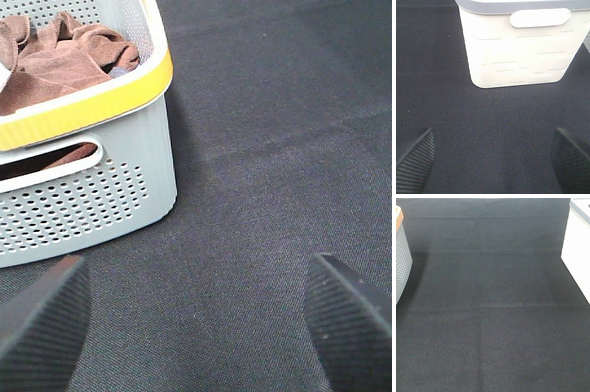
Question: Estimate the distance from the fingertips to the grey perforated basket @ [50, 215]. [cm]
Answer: 27

